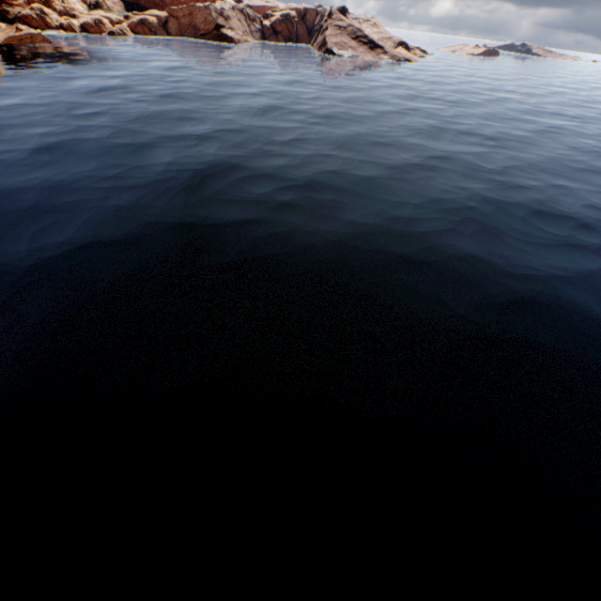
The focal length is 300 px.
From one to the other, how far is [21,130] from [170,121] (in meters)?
11.9

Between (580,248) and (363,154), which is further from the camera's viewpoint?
(363,154)

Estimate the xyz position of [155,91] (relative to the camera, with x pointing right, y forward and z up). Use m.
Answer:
(-18.33, 37.97, 26.40)

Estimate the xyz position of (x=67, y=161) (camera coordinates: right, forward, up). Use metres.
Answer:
(-16.54, 21.30, 9.88)

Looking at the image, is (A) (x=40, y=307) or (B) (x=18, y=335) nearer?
(B) (x=18, y=335)

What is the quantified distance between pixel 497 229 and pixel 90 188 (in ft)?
84.6

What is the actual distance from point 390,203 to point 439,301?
31.7 ft

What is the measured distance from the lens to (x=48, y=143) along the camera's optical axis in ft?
76.1

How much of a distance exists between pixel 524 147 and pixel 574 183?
31.8 ft

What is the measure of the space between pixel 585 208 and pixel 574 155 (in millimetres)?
16103

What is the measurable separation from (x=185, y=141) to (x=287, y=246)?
17.6 meters

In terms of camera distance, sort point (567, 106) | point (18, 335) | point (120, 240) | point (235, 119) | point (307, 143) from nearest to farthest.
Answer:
1. point (18, 335)
2. point (120, 240)
3. point (307, 143)
4. point (235, 119)
5. point (567, 106)

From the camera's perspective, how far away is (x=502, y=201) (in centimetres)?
2245

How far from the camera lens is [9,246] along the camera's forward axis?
46.2 feet

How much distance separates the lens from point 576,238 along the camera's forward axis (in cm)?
1922

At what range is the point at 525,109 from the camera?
165 feet

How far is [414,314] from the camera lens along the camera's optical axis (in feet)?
42.9

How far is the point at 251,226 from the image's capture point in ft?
55.9

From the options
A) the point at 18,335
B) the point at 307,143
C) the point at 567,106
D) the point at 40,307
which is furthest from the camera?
the point at 567,106

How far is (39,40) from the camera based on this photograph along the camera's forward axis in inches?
2264

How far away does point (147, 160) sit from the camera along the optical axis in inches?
890

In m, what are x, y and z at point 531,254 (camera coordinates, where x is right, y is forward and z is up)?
(13.38, 17.44, 2.70)

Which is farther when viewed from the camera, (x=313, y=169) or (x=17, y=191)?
(x=313, y=169)
